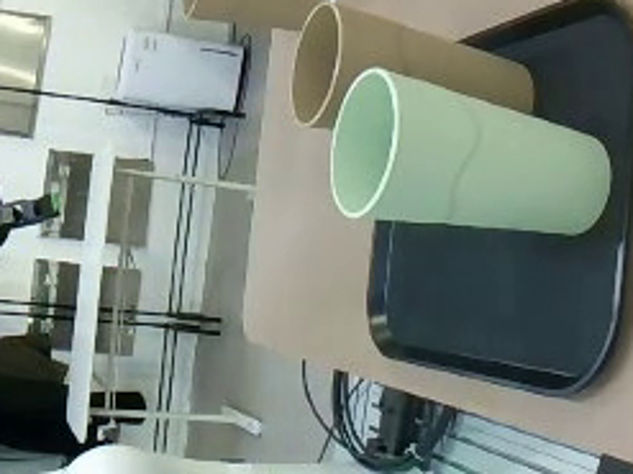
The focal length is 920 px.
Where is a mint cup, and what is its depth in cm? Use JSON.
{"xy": [431, 155], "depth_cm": 48.4}
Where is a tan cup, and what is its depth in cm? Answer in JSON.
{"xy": [342, 44], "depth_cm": 55.5}
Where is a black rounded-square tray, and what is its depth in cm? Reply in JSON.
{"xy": [518, 308], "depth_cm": 62.9}
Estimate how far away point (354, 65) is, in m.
0.560
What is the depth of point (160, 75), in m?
4.267
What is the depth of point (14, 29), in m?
4.197
